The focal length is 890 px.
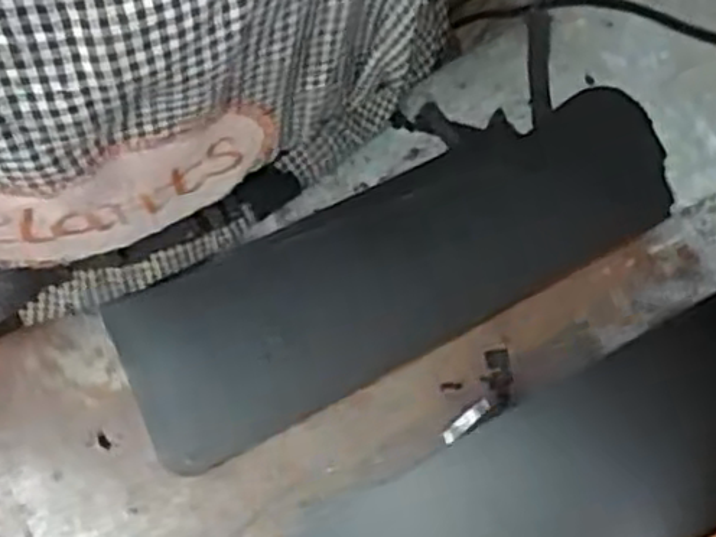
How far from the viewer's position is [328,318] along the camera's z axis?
1.361ft

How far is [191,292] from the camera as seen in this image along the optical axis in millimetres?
415

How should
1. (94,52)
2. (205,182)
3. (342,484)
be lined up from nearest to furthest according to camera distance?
(94,52) → (205,182) → (342,484)

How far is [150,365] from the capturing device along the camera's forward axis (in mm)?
407

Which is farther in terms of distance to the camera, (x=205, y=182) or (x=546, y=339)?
(x=546, y=339)

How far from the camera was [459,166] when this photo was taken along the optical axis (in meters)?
0.428

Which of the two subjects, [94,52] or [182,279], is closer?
[94,52]

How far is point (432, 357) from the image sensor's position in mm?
409

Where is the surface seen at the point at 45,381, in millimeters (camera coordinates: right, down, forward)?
(-141, 51, 411)

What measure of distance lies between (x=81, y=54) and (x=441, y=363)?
0.780ft

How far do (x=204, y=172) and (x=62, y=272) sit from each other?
105 mm

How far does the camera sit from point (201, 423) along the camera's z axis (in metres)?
0.402

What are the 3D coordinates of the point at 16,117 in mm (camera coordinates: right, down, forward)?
(-84, -37, 225)

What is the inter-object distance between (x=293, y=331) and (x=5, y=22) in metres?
0.230

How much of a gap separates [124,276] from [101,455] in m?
0.082

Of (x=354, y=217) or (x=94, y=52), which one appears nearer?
(x=94, y=52)

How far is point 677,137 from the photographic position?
1.386ft

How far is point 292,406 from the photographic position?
0.405m

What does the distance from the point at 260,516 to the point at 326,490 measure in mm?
31

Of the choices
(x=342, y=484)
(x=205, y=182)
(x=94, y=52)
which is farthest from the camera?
(x=342, y=484)

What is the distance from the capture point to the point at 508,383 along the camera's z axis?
399 millimetres

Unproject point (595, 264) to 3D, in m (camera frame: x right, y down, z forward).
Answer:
(0.110, -0.002, 0.409)

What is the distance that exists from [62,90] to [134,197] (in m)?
0.076
